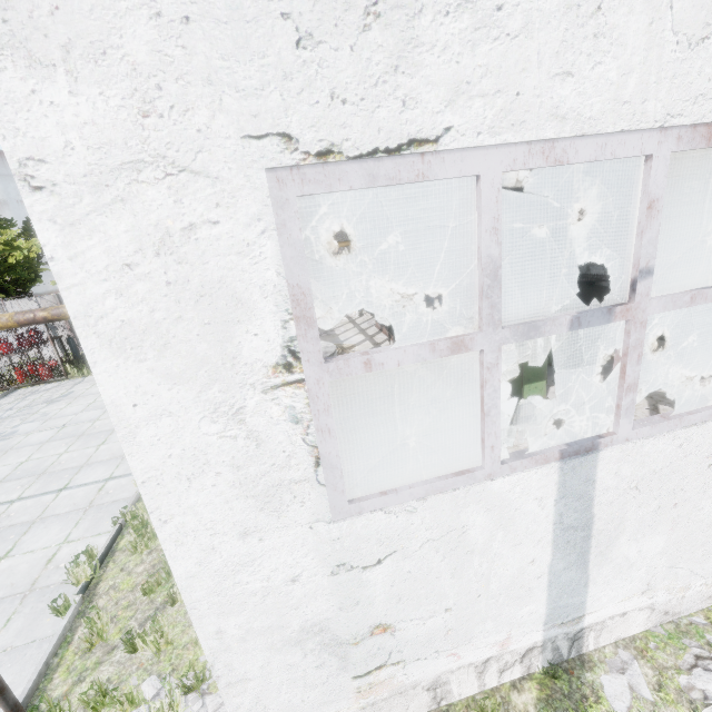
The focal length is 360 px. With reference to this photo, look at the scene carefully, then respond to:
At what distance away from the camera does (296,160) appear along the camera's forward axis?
1983 millimetres

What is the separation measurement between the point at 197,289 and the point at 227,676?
3.23m

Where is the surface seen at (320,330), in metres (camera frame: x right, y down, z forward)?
(-1.85, -1.32, 18.83)

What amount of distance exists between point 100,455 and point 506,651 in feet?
34.3

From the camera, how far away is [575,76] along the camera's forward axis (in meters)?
2.17

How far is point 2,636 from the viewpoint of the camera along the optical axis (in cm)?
514

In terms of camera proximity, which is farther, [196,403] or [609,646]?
[609,646]

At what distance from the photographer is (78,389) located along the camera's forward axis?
1540cm

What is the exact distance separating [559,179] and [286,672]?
2597cm

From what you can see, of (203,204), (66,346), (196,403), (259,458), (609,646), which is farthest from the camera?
(66,346)

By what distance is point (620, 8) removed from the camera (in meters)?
2.11

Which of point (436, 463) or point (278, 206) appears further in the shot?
point (436, 463)

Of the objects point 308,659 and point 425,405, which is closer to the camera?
point 308,659

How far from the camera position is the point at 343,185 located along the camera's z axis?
82.9 inches

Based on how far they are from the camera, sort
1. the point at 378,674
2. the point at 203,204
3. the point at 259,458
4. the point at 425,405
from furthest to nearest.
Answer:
the point at 425,405, the point at 378,674, the point at 259,458, the point at 203,204

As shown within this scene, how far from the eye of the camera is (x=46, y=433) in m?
11.6

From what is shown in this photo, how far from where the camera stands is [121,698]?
3986 mm

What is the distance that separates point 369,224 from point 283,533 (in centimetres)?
1920

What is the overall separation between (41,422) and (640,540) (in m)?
16.5

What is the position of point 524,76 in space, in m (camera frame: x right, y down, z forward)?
(1.00, -1.66, 2.11)

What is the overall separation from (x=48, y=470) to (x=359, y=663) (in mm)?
10165

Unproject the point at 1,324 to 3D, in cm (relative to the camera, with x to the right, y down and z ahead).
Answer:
(-279, -25, 280)

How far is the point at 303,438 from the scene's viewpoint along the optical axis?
250cm
